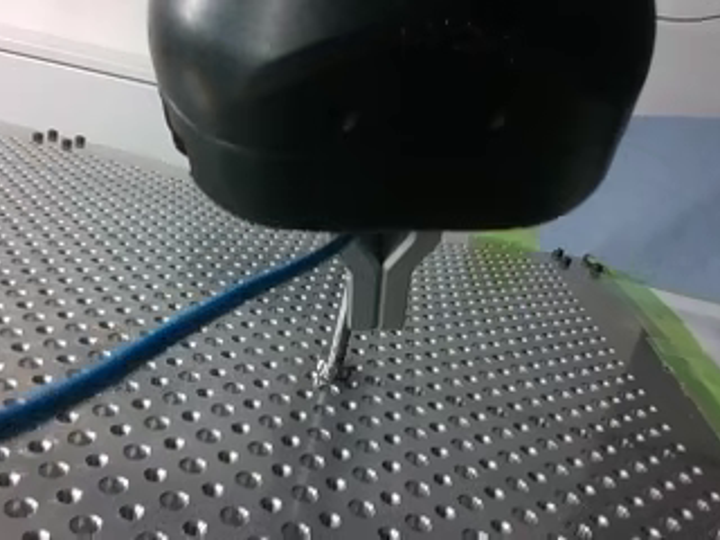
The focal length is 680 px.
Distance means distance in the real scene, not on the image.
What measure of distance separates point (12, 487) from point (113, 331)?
11.8 cm

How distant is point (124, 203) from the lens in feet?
1.70

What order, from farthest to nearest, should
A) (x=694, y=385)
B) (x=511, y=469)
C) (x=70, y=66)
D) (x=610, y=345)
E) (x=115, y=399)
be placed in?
(x=70, y=66) > (x=610, y=345) > (x=694, y=385) > (x=511, y=469) > (x=115, y=399)

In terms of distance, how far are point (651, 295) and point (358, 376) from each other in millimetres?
393

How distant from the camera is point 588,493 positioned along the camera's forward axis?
0.924 feet

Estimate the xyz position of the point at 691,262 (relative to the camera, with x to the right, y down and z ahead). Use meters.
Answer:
(0.408, -0.009, 0.870)

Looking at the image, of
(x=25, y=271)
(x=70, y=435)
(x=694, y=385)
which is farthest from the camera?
(x=694, y=385)

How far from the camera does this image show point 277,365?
1.045ft

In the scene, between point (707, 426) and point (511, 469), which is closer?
point (511, 469)

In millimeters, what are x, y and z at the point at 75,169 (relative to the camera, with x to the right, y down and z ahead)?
(-247, -87, 585)

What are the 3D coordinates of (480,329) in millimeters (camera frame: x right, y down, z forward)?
(75, 38, 433)

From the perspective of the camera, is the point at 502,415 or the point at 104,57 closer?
the point at 502,415

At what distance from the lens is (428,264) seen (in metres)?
0.55

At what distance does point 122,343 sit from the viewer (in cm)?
30.3

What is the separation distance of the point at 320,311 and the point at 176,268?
94 mm

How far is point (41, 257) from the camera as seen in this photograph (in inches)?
14.91

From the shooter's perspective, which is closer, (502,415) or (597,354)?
(502,415)

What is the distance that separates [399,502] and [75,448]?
113 mm

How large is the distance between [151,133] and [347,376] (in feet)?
3.11

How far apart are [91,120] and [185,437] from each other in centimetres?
104.8

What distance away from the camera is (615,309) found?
0.55 m

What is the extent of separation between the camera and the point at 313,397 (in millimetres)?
298

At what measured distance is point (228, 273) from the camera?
42.8cm
